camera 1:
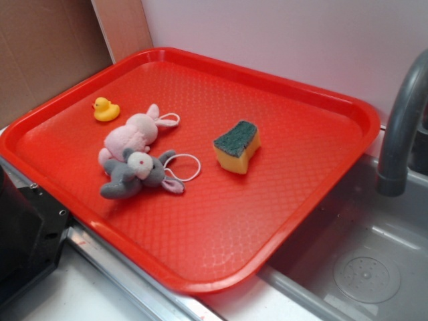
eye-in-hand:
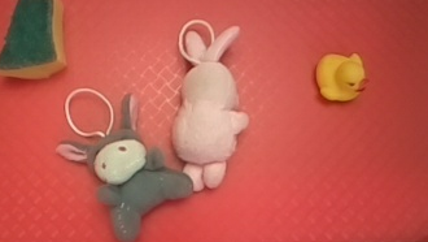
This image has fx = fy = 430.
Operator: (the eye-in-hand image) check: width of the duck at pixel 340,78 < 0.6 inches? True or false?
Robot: False.
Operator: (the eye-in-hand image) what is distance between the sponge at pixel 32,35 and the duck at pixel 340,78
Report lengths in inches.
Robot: 8.0 inches.
